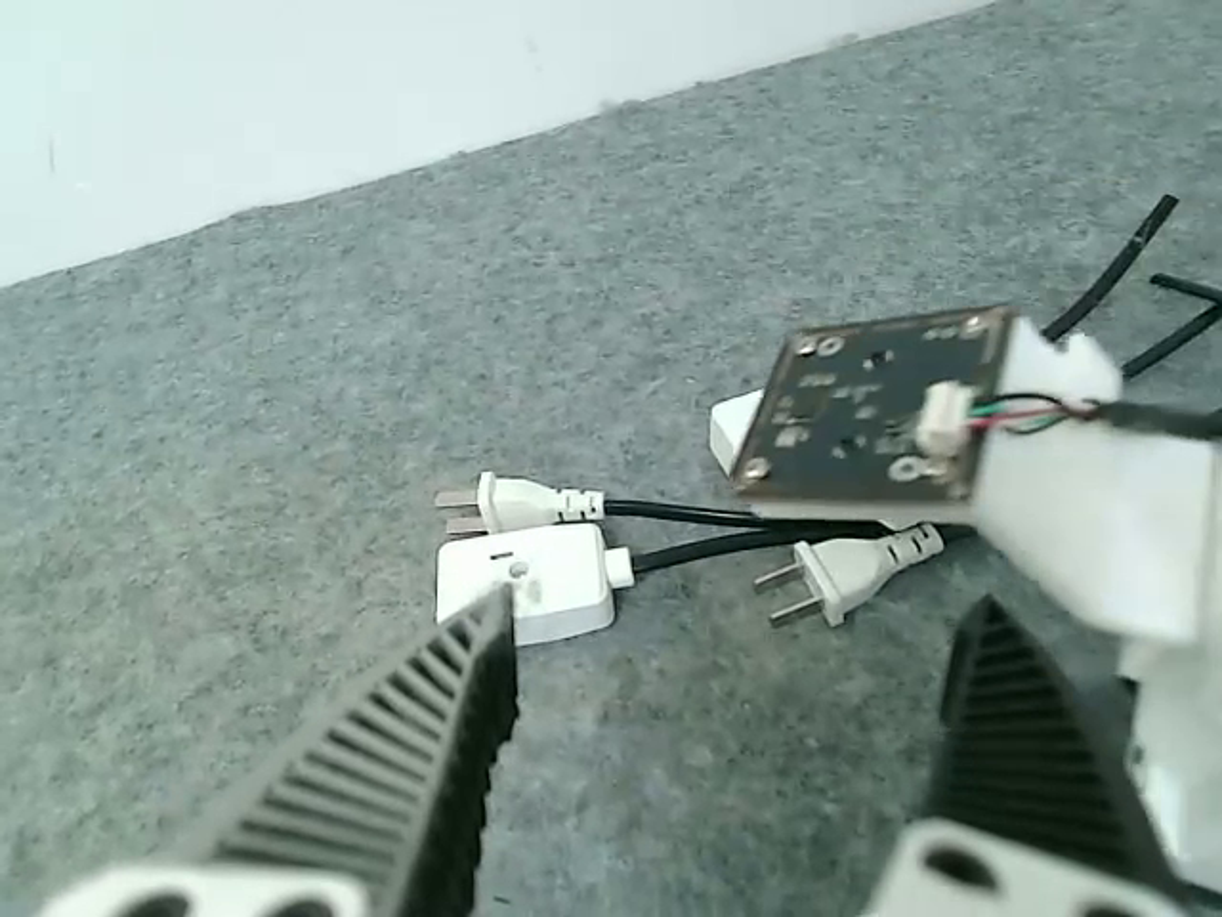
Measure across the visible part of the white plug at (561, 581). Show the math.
Physical span ≈ 5.5 cm
Edge pixels: (437, 601), (631, 570)
Span in the image = √((631 - 437)² + (601 - 570)²) = 196 px
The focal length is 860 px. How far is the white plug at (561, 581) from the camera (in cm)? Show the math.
Depth = focal length · physical span / span in the image = 860 · 5.5 / 196 = 24.1 cm
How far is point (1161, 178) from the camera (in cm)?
32.1
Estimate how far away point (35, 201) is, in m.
0.387
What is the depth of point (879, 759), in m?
0.214
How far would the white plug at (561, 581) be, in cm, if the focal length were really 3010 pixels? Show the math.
Depth = focal length · physical span / span in the image = 3010 · 5.5 / 196 = 84.5 cm
